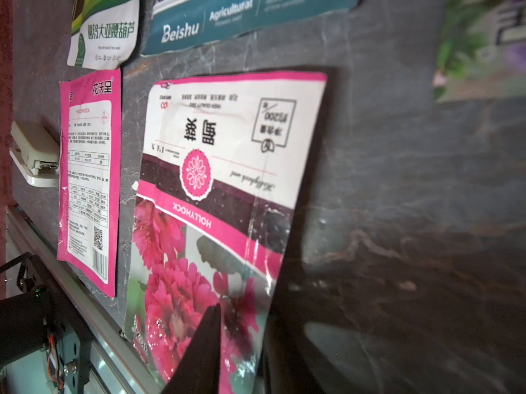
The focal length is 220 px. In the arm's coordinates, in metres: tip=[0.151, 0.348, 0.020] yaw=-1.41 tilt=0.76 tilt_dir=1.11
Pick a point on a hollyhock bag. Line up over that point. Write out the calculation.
Hollyhock bag: pixel (220, 177)
Where the gripper would land: (239, 318)
Offset right in the image ≈ -0.012 m
Offset up in the image ≈ 0.057 m
Image right, in the arm's axes = (cos(yaw), sin(yaw)) = (cos(-1.41), sin(-1.41)) = (0.160, -0.987)
Image up, in the arm's axes = (-sin(yaw), cos(yaw)) = (0.987, 0.160)
Move = offset right × image right + offset up × image up = -0.012 × (0.160, -0.987) + 0.057 × (0.987, 0.160) = (0.054, 0.021) m
Target = tip + move = (0.151, 0.348) + (0.054, 0.021) = (0.205, 0.369) m
Distance to move = √(0.054² + 0.021²) = 0.058 m
Lined up already (within 0.02 m)? 0.058 ≥ 0.02, so no
